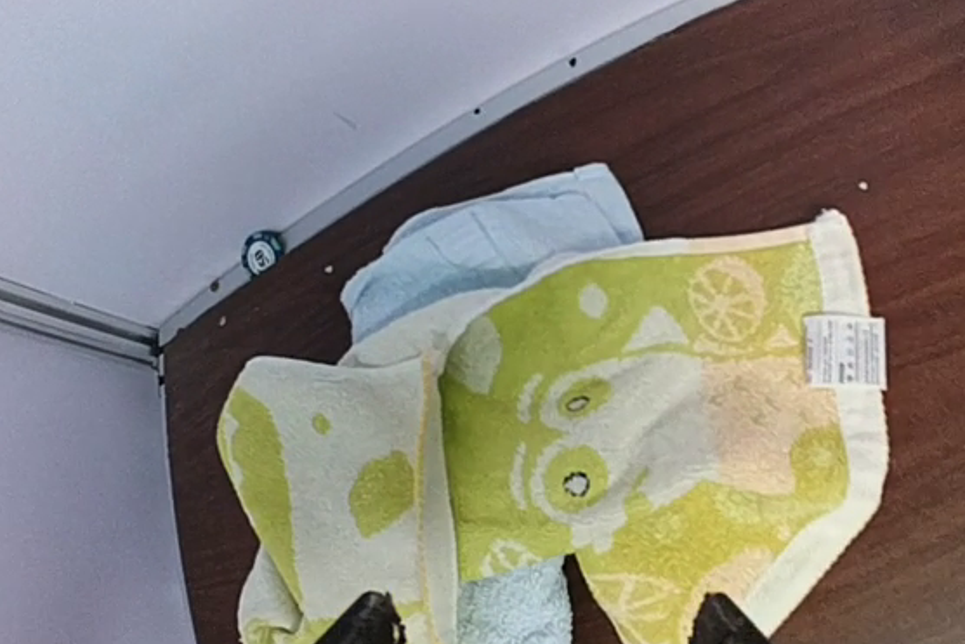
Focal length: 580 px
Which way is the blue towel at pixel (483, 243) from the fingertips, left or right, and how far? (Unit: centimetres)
left 2.5
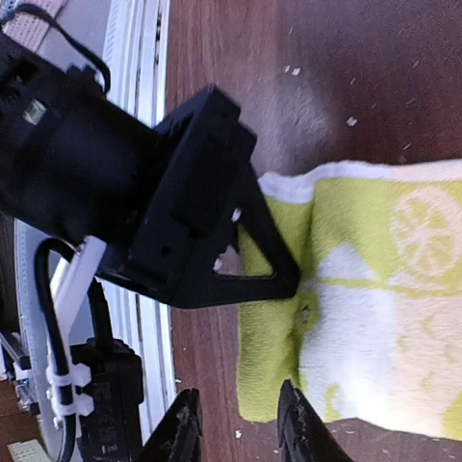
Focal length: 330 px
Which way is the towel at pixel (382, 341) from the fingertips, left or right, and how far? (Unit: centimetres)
right 6.7
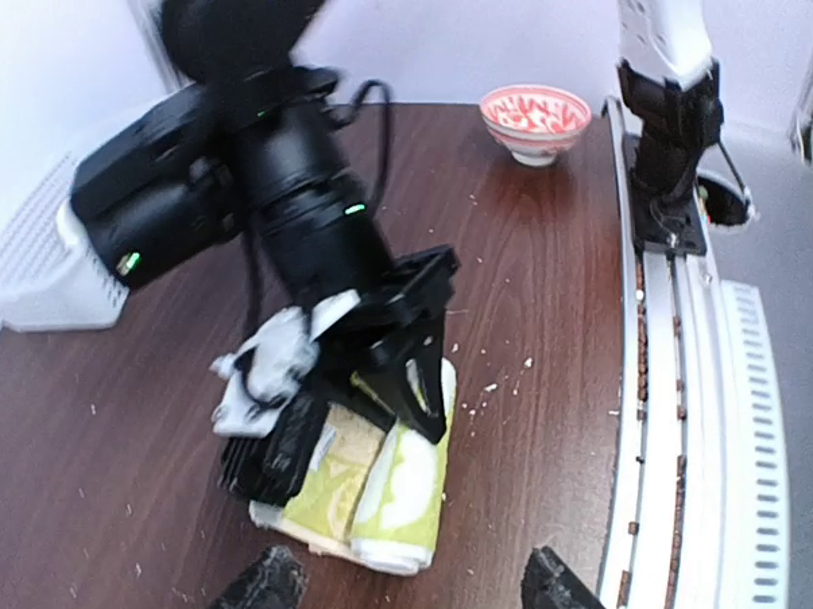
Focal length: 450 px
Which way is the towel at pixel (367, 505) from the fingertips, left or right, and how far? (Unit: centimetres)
left 2.0
